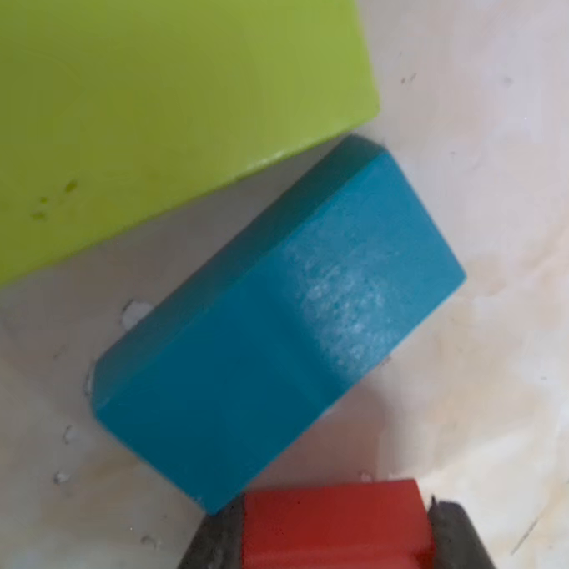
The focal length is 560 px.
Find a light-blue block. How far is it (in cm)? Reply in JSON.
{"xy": [306, 300], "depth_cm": 7.7}
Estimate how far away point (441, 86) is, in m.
0.088
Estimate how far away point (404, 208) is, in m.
0.078
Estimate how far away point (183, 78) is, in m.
0.061
